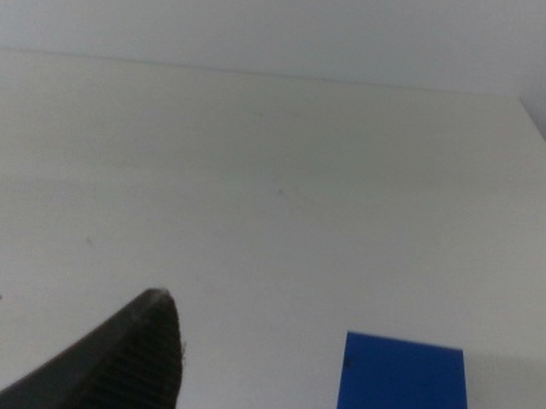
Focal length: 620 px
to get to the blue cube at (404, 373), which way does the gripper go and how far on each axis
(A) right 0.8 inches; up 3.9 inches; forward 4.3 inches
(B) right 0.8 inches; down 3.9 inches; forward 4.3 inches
(B)
